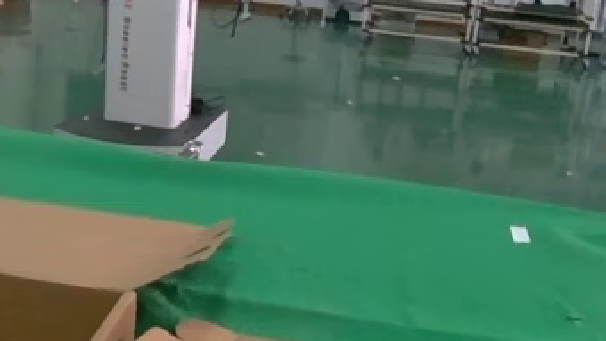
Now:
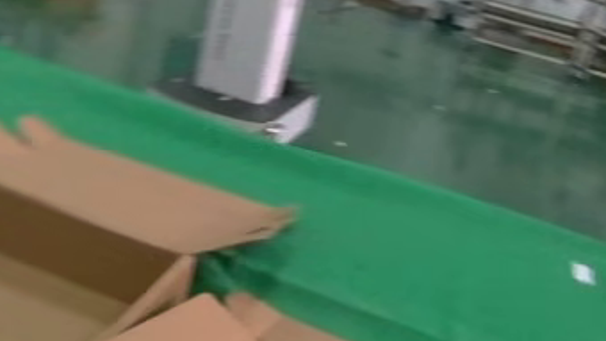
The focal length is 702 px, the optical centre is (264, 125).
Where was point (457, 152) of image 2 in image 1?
[373, 142]
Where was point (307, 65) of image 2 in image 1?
[214, 81]
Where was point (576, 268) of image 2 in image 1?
[514, 231]
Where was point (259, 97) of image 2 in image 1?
[171, 121]
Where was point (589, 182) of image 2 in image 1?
[501, 149]
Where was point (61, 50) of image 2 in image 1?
out of view
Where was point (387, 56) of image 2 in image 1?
[290, 60]
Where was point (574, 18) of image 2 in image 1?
out of view
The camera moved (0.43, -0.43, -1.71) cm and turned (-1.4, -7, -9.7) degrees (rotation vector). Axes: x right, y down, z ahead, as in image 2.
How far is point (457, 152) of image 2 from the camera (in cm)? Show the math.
Same point in image 1: (373, 142)
Lens distortion: small
Corrected for the turn = (373, 142) rotated by (1.4, 7, 9.7) degrees = (459, 151)
Shift in x = 459 − 457 = 2 px, too small to triangulate
Estimated depth ≈ 337.8 cm
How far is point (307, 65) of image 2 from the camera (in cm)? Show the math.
Same point in image 1: (214, 81)
Lens distortion: small
Corrected for the turn = (214, 81) rotated by (1.4, 7, 9.7) degrees = (309, 63)
Shift in x = 309 − 307 = 2 px, too small to triangulate
Estimated depth ≈ 433.8 cm
